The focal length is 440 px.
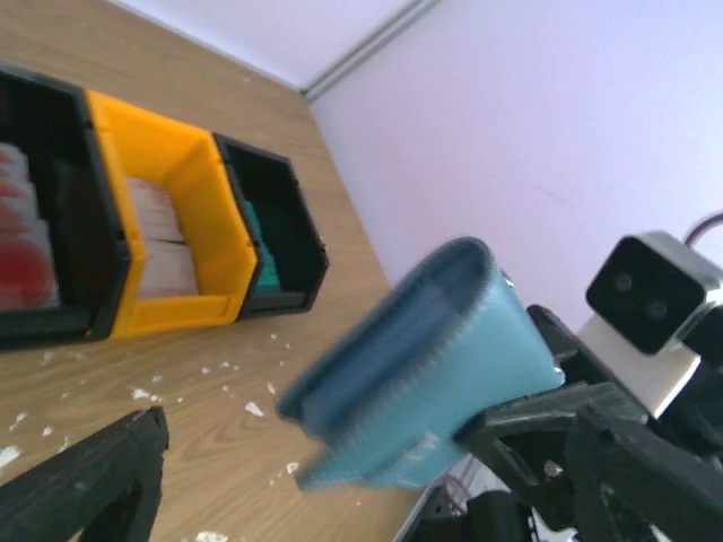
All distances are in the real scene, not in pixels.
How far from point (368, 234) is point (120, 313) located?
599mm

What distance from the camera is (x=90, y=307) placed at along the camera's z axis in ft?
0.963

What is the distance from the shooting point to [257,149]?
483mm

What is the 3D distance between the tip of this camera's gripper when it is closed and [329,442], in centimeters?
3.2

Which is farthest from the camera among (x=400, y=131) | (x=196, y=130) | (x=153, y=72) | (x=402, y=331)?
(x=400, y=131)

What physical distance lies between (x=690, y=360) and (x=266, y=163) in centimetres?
43.3

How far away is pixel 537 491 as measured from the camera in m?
0.196

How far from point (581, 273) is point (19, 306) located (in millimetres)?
716

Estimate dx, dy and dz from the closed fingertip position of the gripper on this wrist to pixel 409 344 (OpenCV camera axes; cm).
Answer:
(1.2, -1.6, 2.1)

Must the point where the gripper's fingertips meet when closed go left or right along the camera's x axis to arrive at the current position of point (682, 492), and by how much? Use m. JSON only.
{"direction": "right", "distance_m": 0.044}

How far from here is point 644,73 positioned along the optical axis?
64.6 cm

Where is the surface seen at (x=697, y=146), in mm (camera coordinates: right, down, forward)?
(481, -185, 624)

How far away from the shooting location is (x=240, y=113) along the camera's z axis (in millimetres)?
641

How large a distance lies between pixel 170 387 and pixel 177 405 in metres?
0.016

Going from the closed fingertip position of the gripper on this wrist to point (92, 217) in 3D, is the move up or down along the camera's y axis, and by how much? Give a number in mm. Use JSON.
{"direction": "up", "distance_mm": 75}

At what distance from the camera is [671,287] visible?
0.595 feet

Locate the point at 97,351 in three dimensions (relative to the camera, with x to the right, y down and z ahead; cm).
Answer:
(-19.7, 5.7, 33.0)

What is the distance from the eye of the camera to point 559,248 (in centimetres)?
71.9

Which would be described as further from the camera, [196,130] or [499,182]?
[499,182]

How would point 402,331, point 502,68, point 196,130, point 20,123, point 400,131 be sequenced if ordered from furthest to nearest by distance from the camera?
1. point 400,131
2. point 502,68
3. point 196,130
4. point 20,123
5. point 402,331

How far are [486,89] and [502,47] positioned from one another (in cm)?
6.9

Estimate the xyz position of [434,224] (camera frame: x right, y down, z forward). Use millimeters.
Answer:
(136, -94, 809)

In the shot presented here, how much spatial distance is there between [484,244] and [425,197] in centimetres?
71.7

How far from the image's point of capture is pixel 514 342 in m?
0.138

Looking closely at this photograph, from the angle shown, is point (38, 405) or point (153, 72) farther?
point (153, 72)

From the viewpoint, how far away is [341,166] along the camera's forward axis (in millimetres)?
888

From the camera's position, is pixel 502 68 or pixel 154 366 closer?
pixel 154 366
